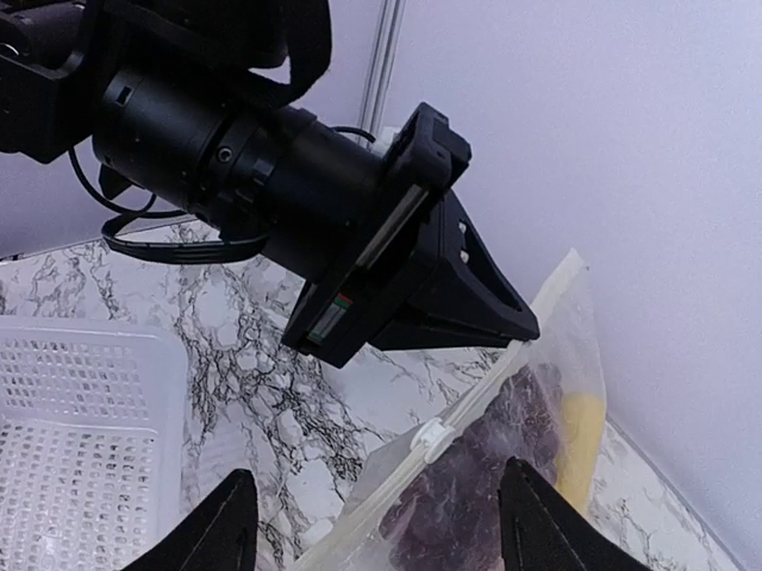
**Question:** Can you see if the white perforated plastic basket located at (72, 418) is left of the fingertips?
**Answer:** Yes.

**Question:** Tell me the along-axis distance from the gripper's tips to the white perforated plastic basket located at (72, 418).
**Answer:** 15.5 centimeters.

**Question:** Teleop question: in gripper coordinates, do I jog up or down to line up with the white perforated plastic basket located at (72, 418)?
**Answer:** Down.

